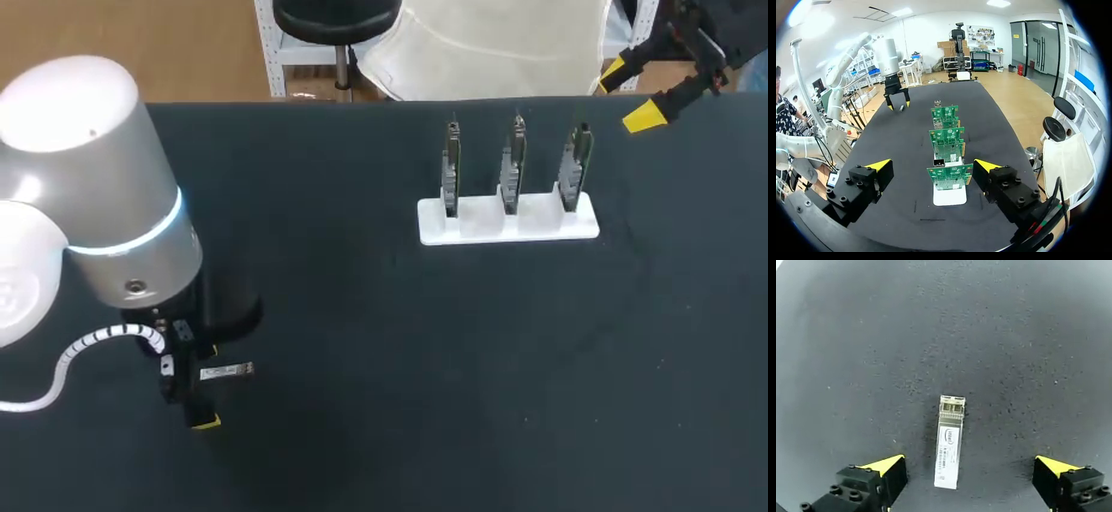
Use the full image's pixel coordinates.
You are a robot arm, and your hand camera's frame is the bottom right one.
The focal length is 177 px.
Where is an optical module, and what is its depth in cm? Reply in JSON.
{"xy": [950, 453], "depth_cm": 9.5}
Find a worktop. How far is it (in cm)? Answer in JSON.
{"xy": [944, 289], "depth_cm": 10.9}
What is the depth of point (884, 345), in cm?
10.5
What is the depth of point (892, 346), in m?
0.105
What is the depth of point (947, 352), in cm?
10.5
